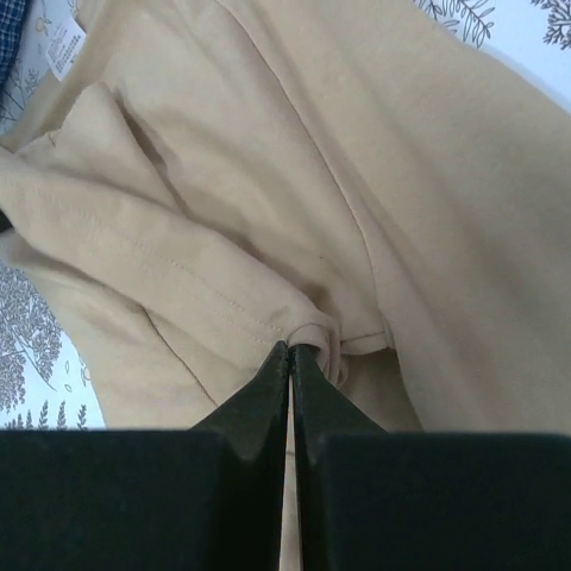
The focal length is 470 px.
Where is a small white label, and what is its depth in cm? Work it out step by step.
Pixel: (66, 44)
Edges: (52, 72), (75, 23)
Apparent size = sqrt((75 - 52)^2 + (72 - 23)^2) = 54 px
True size ≈ 3.0 cm
Depth = focal length * true size / apparent size = 470 * 3.0 / 54 = 26.1 cm
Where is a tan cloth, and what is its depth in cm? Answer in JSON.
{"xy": [245, 175], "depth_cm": 18.8}
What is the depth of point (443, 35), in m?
0.144
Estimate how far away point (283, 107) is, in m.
0.175
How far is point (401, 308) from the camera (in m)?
0.150
